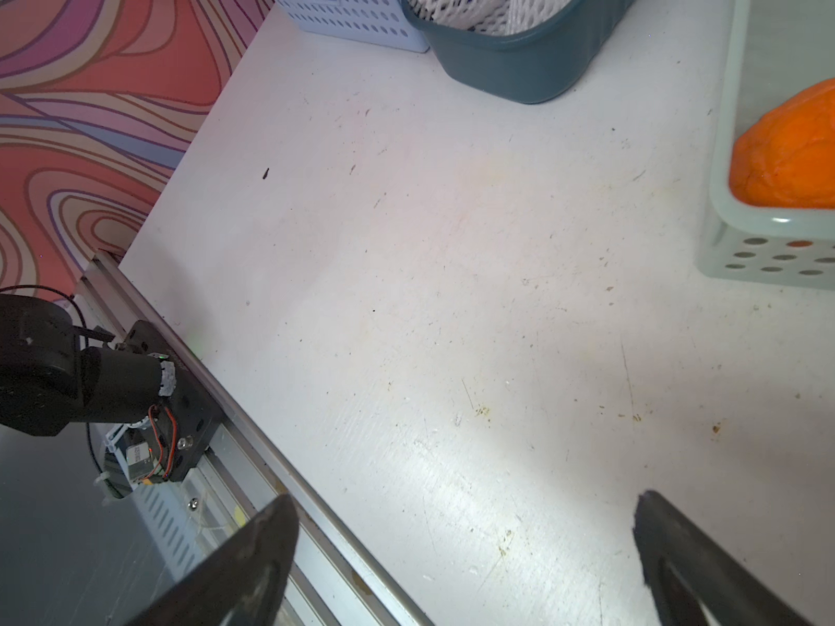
Operator: Should a rope on the basket at (x=798, y=42) be pulled leftwards to centre it in the frame?
Robot: yes
Operator: Would lifting the orange at (x=833, y=148) straight up in the picture leave it on the left side of the image?
Robot: no
